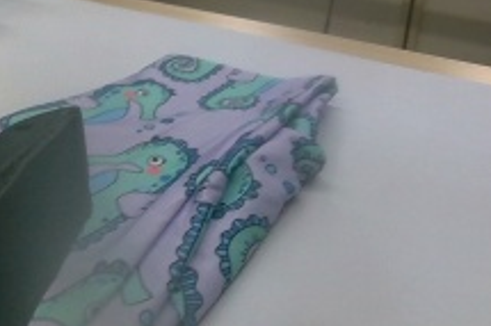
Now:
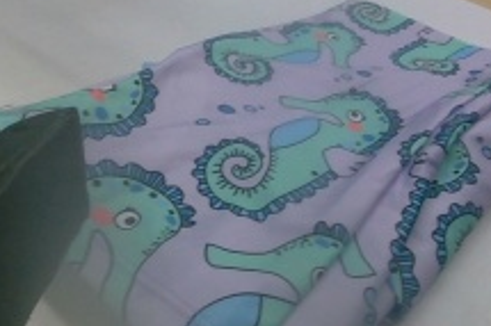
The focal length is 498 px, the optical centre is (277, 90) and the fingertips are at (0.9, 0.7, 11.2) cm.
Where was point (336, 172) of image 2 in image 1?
[127, 214]
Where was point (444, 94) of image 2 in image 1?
[240, 126]
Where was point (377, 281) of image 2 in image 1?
[155, 303]
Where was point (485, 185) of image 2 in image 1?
[267, 198]
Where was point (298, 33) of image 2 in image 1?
[108, 95]
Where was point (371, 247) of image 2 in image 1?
[152, 274]
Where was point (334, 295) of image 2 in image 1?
[111, 325]
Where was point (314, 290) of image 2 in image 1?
[89, 325]
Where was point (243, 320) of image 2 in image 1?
out of view
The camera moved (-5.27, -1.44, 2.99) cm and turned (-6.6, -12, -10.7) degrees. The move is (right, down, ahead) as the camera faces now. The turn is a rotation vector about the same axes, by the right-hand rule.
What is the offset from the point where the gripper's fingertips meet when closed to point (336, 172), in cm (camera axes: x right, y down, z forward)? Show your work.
In image 1: (127, 214)
Lens distortion: small
Without the rotation = (127, 214) rotated by (6.6, 12, 10.7) degrees = (223, 132)
Shift in x = 223 - 336 = -113 px
Pixels from centre = 223 - 277 = -54 px
Depth = (focal length × move right - pixels from centre × move ahead) / shift = (498 × (-5.27) - (-54) × 2.99) / (-113) = (-2624.46 - (-161.46)) / (-113) = -2463 / (-113) = 21.8 cm
Right of the camera = (x - centre x) × depth / focal length = (336 - 277) × 21.8 / 498 = 2.6 cm
Down from the camera = (y - centre y) × depth / focal length = (172 - 90) × 21.8 / 498 = 3.6 cm
Offset = (right, down, depth) - fingertips = (2.6, 3.6, 21.8) - (0.9, 0.7, 11.2) = (1.7, 2.9, 10.6) cm
Would closing now pinch that exact spot? no
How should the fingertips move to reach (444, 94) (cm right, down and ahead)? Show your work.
In image 1: (240, 126)
Lens distortion: small
Without the rotation = (240, 126) rotated by (6.6, 12, 10.7) degrees = (344, 71)
Shift in x = 344 - 444 = -100 px
Pixels from centre = 344 - 277 = 67 px
Depth = (focal length × move right - pixels from centre × move ahead) / shift = (498 × (-5.27) - 67 × 2.99) / (-100) = (-2624.46 - 200.33) / (-100) = -2824.79 / (-100) = 28.2 cm
Right of the camera = (x - centre x) × depth / focal length = (444 - 277) × 28.2 / 498 = 9.5 cm
Down from the camera = (y - centre y) × depth / focal length = (94 - 90) × 28.2 / 498 = 0.2 cm
Offset = (right, down, depth) - fingertips = (9.5, 0.2, 28.2) - (0.9, 0.7, 11.2) = (8.6, -0.5, 17.0) cm
Would closing now pinch that exact spot? no
